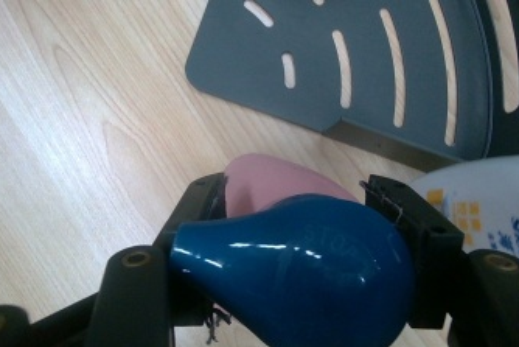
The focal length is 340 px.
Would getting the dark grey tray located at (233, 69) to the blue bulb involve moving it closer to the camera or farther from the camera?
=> Closer
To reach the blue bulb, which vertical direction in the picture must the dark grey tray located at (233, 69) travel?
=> Down
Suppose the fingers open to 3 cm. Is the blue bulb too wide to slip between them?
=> Yep
